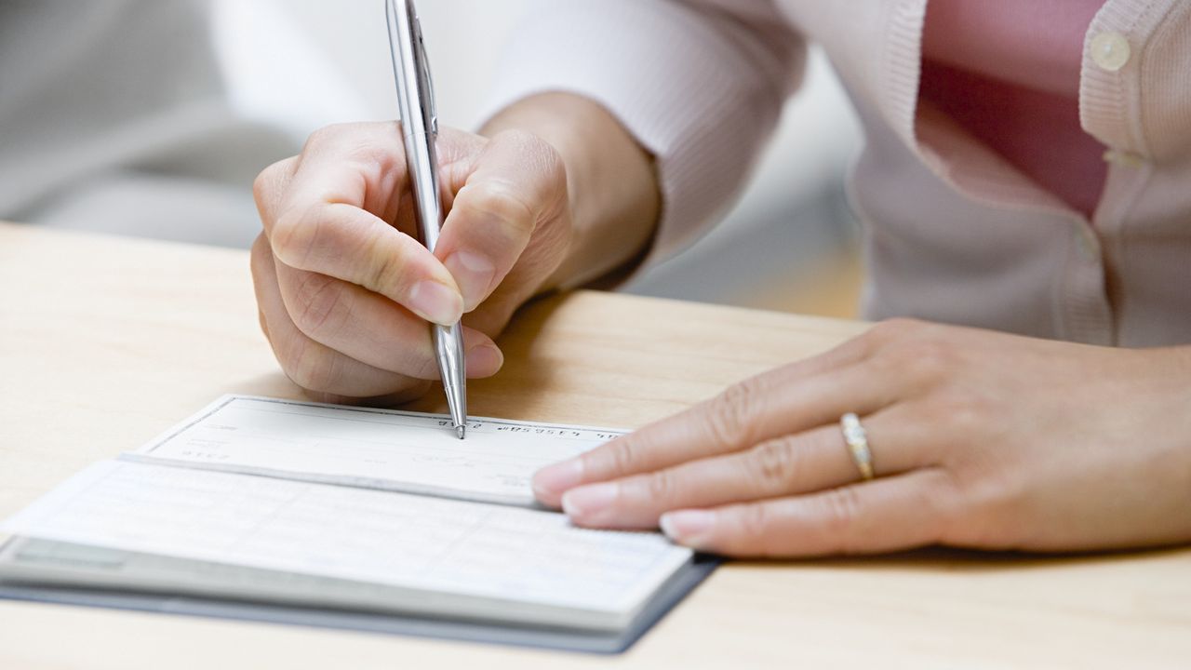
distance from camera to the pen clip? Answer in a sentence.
The camera sees the pen clip at a depth of 469mm.
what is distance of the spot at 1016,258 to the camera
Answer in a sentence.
As far as I can tell, the spot at 1016,258 is 590mm from the camera.
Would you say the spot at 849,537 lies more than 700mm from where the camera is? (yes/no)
no
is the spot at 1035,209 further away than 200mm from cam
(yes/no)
yes
